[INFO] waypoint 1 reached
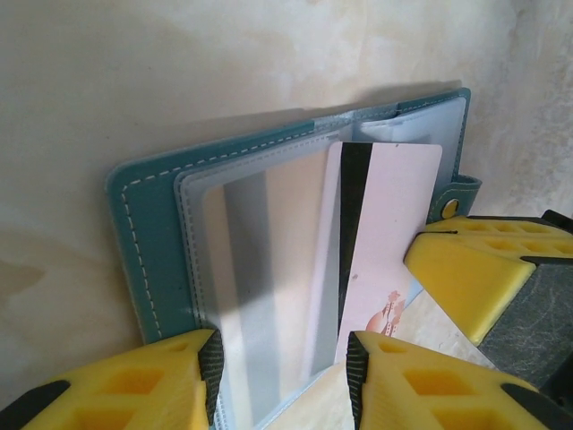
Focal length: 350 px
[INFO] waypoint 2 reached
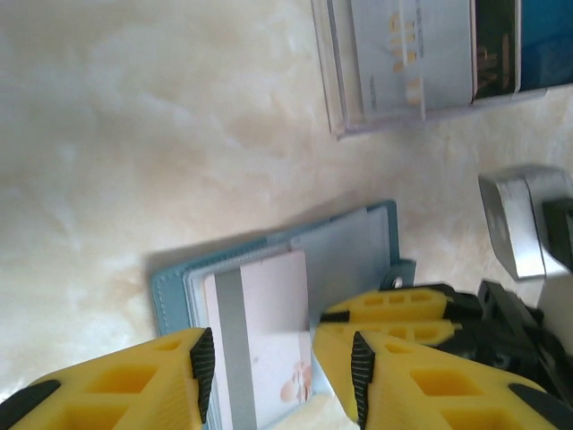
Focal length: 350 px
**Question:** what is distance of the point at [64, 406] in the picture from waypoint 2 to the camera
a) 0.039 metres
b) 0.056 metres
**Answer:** b

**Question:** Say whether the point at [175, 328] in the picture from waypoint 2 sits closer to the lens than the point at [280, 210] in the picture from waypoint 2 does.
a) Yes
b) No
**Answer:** a

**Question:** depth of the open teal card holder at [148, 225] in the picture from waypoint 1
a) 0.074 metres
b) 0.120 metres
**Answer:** a

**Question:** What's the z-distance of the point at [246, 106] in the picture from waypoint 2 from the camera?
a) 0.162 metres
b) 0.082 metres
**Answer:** a

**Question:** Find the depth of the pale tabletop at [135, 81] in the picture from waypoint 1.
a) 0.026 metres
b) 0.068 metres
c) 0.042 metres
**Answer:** b

